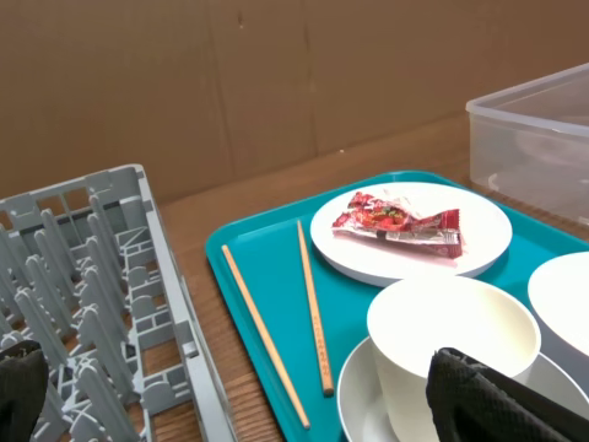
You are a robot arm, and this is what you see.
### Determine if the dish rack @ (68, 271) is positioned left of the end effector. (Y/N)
Y

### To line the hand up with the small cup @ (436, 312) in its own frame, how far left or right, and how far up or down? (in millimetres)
108 millimeters right / 67 millimeters down

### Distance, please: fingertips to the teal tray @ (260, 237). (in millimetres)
~378 millimeters

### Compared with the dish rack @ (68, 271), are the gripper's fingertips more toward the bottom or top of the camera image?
bottom

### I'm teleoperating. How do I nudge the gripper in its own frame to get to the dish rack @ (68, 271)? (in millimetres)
194 millimeters left / 177 millimeters down / 309 millimeters forward

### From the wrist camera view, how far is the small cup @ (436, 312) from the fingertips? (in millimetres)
~163 millimeters

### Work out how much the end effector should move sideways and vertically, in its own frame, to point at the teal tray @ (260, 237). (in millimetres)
25 millimeters right / 152 millimeters down

